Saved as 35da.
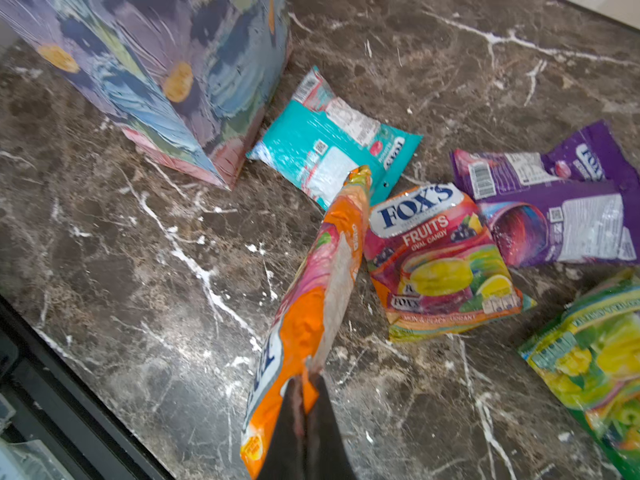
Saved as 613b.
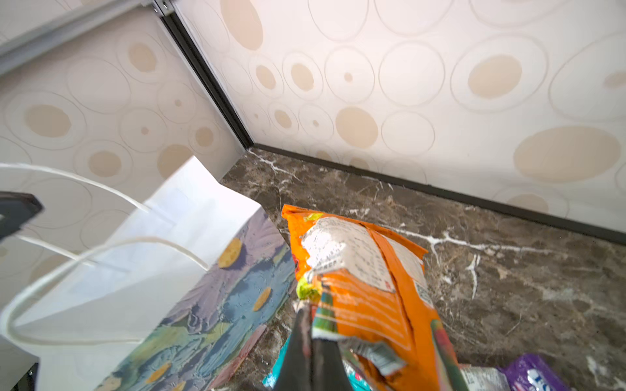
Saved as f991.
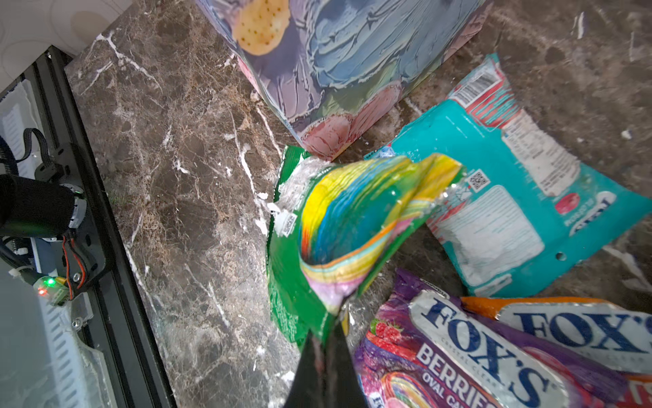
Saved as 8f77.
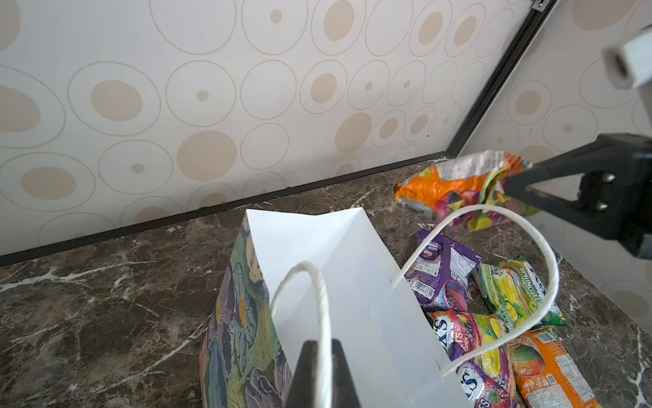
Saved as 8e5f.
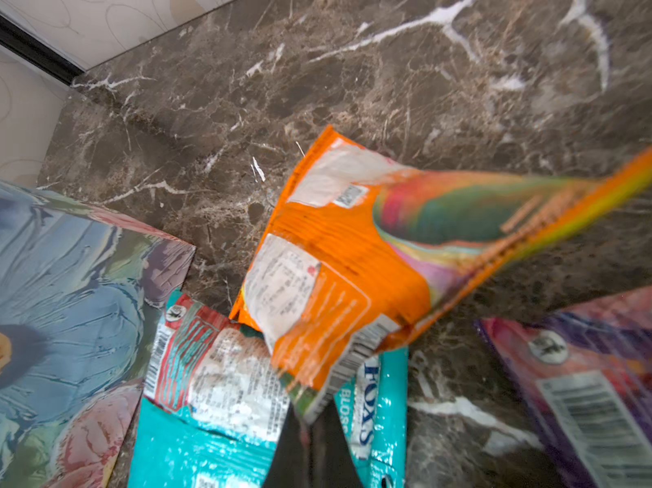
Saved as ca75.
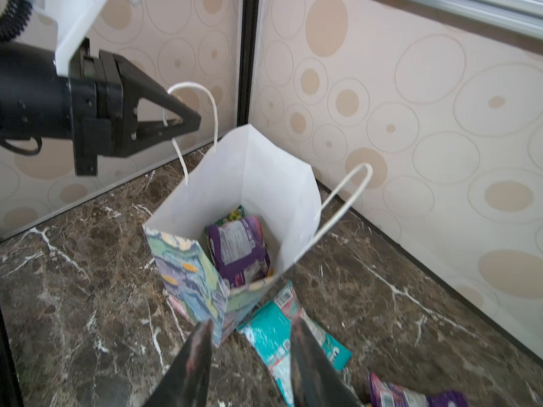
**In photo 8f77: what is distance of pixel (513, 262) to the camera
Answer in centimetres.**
Around 58.7cm.

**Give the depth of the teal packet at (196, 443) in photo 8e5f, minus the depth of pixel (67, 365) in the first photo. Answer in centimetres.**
-15.2cm.

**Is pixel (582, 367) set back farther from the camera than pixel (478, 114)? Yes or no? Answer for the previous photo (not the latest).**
No.

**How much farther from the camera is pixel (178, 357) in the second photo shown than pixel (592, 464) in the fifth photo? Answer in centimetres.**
12.2cm.

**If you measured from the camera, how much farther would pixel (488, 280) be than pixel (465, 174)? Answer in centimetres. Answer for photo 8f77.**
Around 30.2cm.

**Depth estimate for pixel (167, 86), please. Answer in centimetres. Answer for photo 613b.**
Around 57.2cm.

